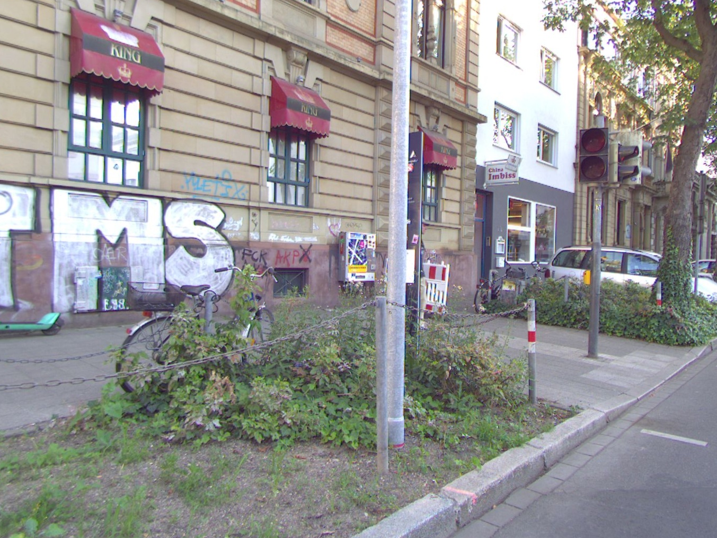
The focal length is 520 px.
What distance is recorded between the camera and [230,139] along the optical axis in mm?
9301

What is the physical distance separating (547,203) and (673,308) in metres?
11.4

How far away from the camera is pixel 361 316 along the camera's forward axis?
17.3ft

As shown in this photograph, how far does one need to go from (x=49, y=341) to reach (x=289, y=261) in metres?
4.68

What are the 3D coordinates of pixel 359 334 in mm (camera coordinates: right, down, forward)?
(10, 652, 5473)

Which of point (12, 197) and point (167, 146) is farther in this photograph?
point (167, 146)

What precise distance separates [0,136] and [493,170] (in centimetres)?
1276

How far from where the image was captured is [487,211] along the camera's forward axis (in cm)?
1672

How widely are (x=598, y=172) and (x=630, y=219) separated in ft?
77.9

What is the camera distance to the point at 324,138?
11087 mm

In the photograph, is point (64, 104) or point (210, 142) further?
point (210, 142)

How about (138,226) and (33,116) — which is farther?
(138,226)

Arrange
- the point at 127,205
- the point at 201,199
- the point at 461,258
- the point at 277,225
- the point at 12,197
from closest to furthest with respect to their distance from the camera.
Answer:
the point at 12,197, the point at 127,205, the point at 201,199, the point at 277,225, the point at 461,258

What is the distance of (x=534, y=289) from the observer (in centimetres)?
1130

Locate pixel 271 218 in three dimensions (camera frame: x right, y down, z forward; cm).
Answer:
(-168, -94, 1006)

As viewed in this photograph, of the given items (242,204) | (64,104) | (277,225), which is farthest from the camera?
(277,225)

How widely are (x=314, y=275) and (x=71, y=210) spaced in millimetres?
4743

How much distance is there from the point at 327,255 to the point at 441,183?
15.6ft

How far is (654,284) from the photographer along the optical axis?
30.4 ft

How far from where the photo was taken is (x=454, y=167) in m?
14.8

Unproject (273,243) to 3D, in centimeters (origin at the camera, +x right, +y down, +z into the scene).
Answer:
(-162, -47, 1000)

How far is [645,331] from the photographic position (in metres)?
9.18

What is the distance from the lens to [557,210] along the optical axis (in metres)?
20.8
